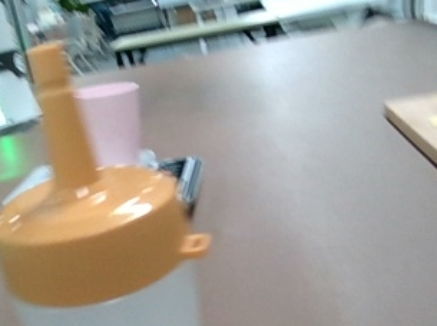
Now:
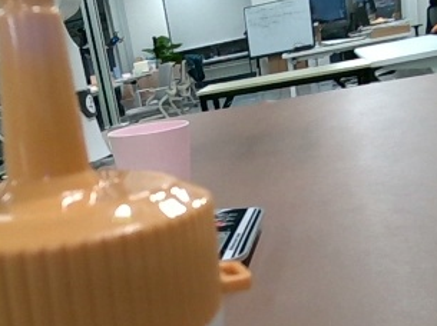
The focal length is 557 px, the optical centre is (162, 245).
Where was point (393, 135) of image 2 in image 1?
[304, 89]
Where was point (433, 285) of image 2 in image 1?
[344, 213]
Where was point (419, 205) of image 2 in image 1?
[330, 151]
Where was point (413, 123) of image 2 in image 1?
[321, 79]
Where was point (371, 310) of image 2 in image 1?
[299, 235]
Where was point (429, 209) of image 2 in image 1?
[338, 154]
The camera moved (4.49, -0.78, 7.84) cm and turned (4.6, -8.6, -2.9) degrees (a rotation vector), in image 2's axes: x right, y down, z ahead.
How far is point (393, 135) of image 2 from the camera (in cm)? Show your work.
Same point in image 1: (304, 89)
Lens distortion: small
Without the rotation = (304, 89) rotated by (-4.6, 8.6, 2.9) degrees = (401, 139)
Shift in x = 401 − 393 = 8 px, too small to triangulate
Estimated depth ≈ 85.3 cm
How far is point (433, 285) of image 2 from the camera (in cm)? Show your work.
Same point in image 1: (344, 213)
Lens distortion: small
Without the rotation = (344, 213) rotated by (-4.6, 8.6, 2.9) degrees = (442, 269)
Shift in y = 269 − 285 = -16 px
Pixels from centre = 269 − 245 = 24 px
Depth = (focal length × move down − pixels from centre × move ahead) / shift = (557 × (-0.78) − 24 × 7.84) / (-16) = (-434.46 − 188.16) / (-16) = -622.62 / (-16) = 38.9 cm
